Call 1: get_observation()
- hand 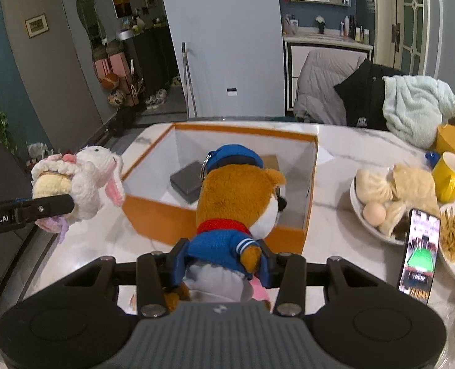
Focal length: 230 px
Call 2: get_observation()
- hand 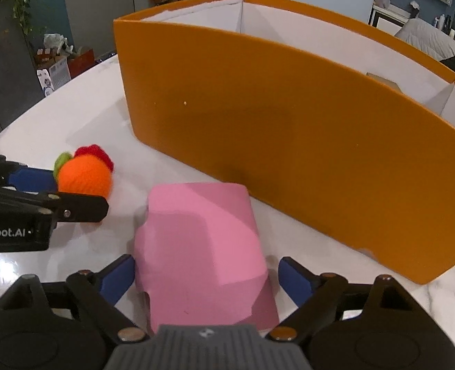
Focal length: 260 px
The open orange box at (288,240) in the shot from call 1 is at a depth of 25.6cm.
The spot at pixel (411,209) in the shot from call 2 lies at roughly 12.1cm from the camera.
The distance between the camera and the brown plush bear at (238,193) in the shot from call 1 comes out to 13.7cm.
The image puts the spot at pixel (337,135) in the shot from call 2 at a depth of 12.4cm.
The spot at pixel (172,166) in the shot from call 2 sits 21.4cm from the camera.
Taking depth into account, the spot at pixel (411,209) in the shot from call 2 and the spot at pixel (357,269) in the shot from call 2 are 5.9cm apart.
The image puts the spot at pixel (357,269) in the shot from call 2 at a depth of 15.6cm.
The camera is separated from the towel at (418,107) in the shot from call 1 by 49.9cm.
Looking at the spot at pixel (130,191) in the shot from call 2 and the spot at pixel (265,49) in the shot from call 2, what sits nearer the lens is the spot at pixel (265,49) in the shot from call 2.
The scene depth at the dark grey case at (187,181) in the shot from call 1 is 45.6cm.
